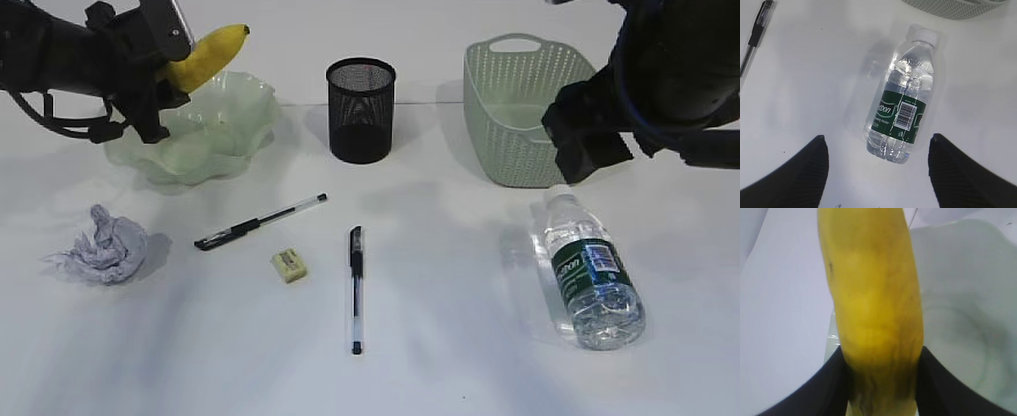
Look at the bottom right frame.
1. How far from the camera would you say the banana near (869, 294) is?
7.8 centimetres
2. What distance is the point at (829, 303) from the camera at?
32.5 centimetres
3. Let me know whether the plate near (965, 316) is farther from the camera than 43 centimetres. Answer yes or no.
no
